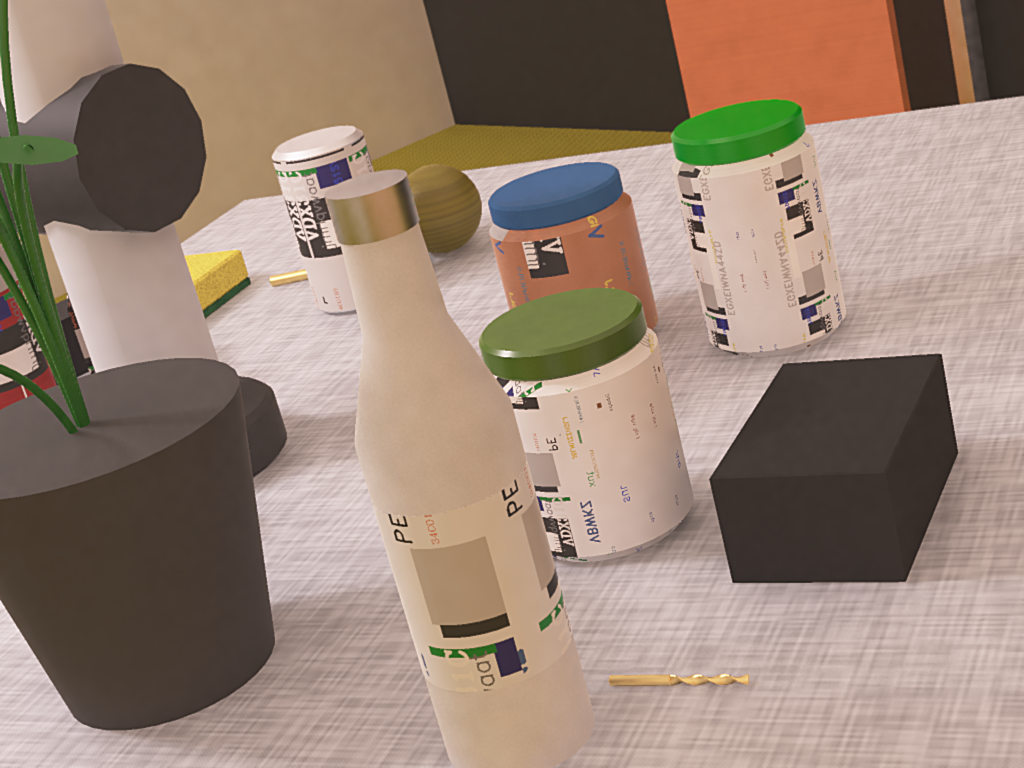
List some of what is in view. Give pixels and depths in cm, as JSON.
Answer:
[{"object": "jar", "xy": [568, 235], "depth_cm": 102.7}]

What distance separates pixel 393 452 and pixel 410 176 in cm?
71.9

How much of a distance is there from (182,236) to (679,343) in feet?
13.003

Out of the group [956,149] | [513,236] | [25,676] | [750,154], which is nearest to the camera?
[25,676]

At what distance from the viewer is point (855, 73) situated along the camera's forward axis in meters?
3.502

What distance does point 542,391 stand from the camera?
792mm

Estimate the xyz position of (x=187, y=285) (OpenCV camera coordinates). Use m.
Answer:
(-0.185, -0.056, 1.013)

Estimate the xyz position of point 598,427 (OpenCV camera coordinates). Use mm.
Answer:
(39, 19, 795)

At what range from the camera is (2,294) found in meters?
1.127

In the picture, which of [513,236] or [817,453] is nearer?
[817,453]

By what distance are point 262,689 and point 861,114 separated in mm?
2935

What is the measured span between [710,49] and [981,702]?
120.25 inches

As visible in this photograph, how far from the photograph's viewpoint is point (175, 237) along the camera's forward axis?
100.7 cm

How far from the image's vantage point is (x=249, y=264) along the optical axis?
4.776ft

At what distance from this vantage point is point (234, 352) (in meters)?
1.250

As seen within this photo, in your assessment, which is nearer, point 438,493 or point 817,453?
point 438,493

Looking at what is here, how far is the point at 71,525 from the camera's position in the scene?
0.728 m

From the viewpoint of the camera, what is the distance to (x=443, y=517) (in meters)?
0.638
